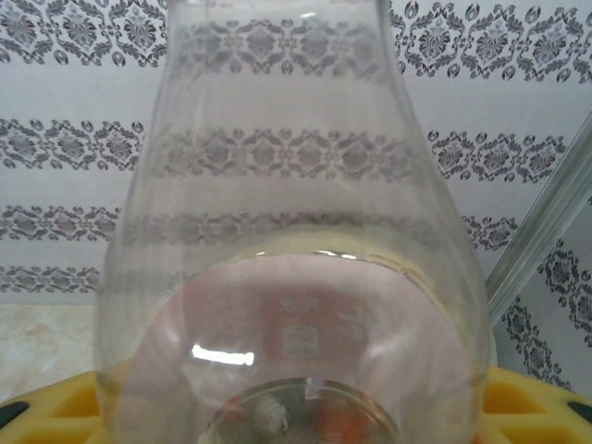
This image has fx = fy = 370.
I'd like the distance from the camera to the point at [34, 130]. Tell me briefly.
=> 43.8 cm, roughly.
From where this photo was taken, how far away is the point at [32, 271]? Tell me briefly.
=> Roughly 61.2 cm.
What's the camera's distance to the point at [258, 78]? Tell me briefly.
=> Somewhere near 25.8 cm.
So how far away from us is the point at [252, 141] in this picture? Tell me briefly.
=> Approximately 26.4 cm.
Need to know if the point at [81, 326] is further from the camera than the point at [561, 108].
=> Yep.
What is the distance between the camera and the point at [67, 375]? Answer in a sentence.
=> That's 57.7 cm.
